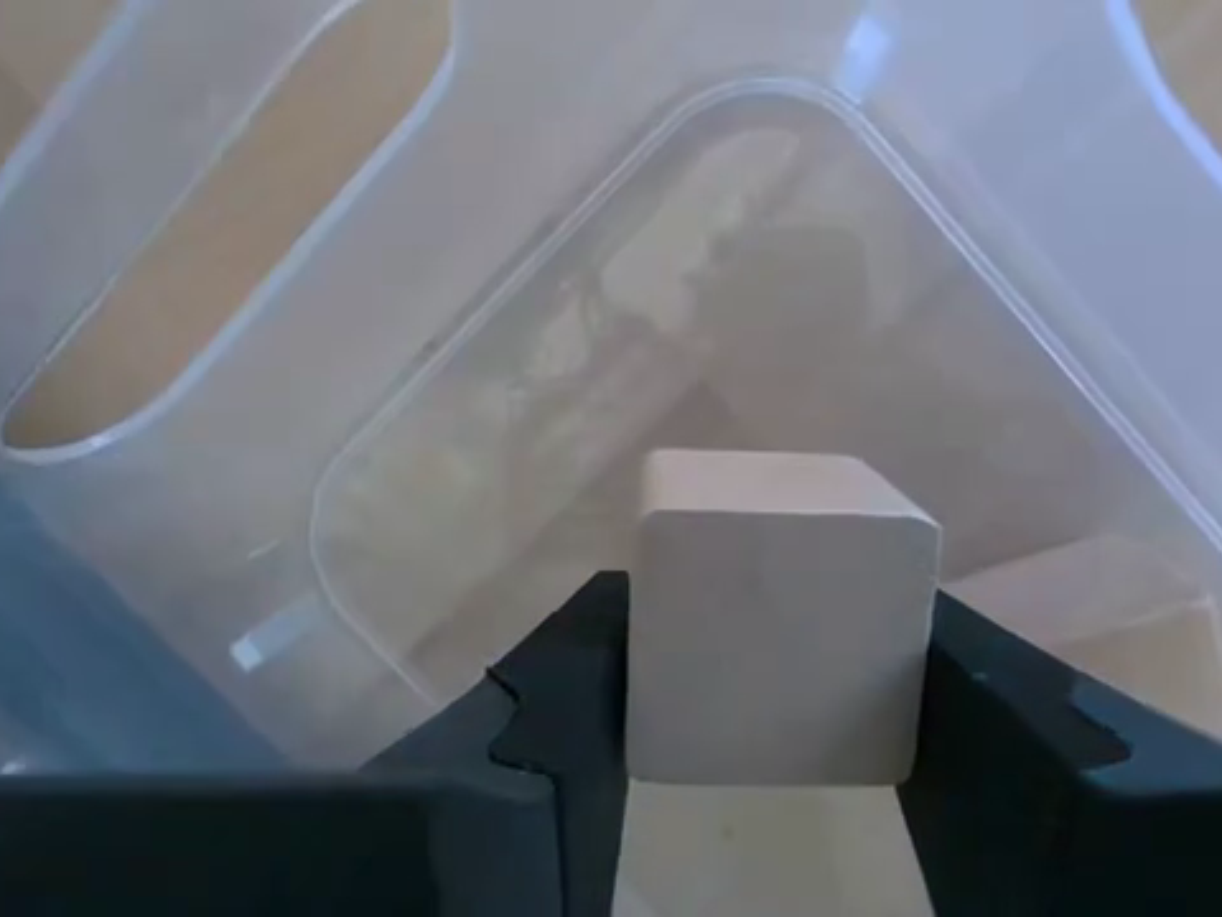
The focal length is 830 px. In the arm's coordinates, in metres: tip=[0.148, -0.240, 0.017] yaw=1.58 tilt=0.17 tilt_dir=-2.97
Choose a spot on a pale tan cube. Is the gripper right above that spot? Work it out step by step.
Pale tan cube: pixel (772, 612)
Where the gripper would land: (740, 611)
Error right in the image: about 0.001 m
Error up in the image: about 0.011 m
Image right, in the arm's axes = (cos(yaw), sin(yaw)) = (cos(1.58), sin(1.58)) = (-0.009, 1.000)
Image up, in the arm's axes = (-sin(yaw), cos(yaw)) = (-1.000, -0.009)
Move = error right * image right + error up * image up = 0.001 * (-0.009, 1.000) + 0.011 * (-1.000, -0.009) = (-0.011, 0.001) m
Target = tip + move = (0.148, -0.240) + (-0.011, 0.001) = (0.137, -0.239) m
Distance to move = sqrt((-0.011)^2 + 0.001^2) = 0.011 m
Lined up (within 0.02 m)? 0.011 < 0.02, so yes
